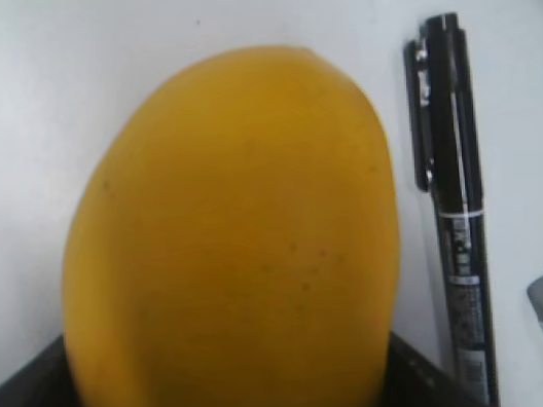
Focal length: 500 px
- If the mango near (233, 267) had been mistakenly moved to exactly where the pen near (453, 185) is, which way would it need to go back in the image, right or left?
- left
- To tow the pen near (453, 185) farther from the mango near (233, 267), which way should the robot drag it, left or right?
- right
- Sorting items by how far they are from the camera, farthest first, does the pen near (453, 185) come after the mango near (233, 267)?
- no
